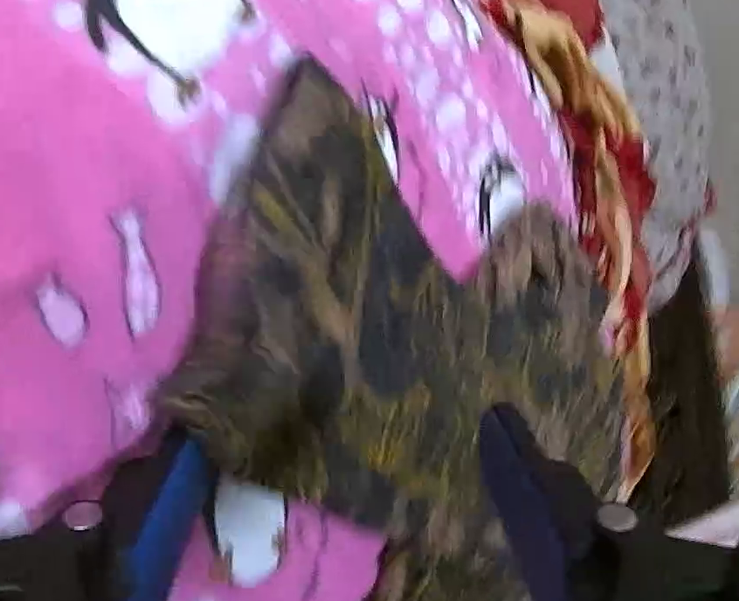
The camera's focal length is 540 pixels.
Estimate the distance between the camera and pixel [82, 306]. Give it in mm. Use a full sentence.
Pixel [82, 306] appears at a camera distance of 84 mm.
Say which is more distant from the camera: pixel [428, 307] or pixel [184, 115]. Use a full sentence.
Out of pixel [428, 307] and pixel [184, 115], the one further from the camera is pixel [428, 307].
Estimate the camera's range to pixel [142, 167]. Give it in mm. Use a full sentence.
The distance between the camera and pixel [142, 167] comes out to 97 mm.
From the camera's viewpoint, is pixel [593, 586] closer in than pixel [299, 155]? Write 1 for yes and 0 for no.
1
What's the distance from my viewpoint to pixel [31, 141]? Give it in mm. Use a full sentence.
From the viewpoint of this photo, pixel [31, 141] is 77 mm away.
